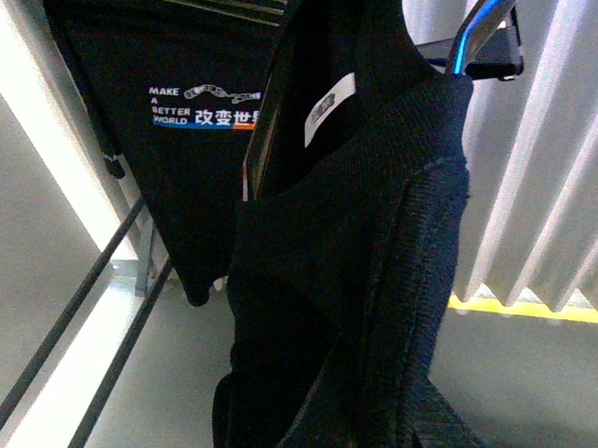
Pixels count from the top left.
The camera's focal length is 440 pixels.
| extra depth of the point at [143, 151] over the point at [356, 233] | 770 mm. |
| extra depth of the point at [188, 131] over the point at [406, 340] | 781 mm. |
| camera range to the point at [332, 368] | 72 mm. |
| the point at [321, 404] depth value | 66 mm. |
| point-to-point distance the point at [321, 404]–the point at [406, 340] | 16 mm. |
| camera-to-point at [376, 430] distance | 66 mm. |
